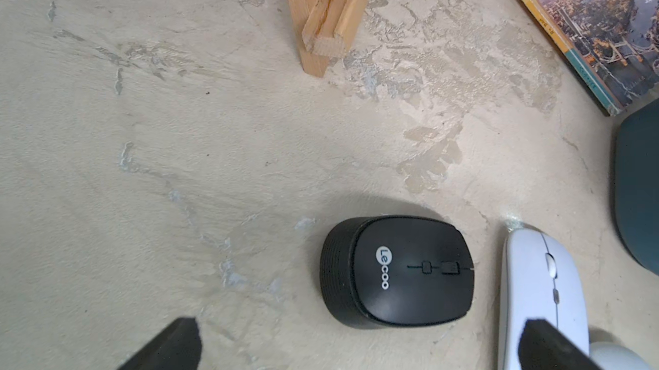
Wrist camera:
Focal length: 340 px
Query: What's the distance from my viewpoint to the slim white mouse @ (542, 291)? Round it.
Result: 21 cm.
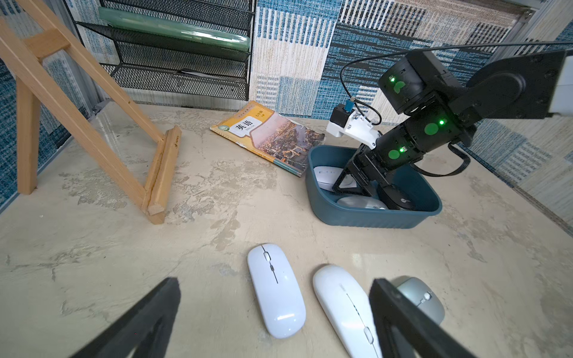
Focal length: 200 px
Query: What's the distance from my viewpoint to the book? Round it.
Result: 51 cm.
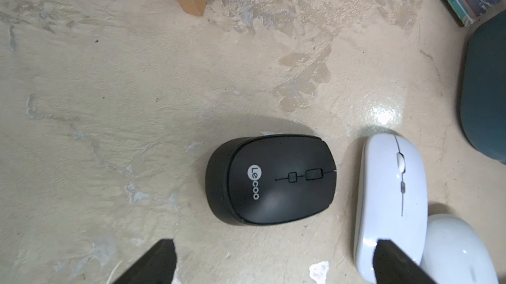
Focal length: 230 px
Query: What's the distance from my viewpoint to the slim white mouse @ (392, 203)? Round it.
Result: 17 cm.
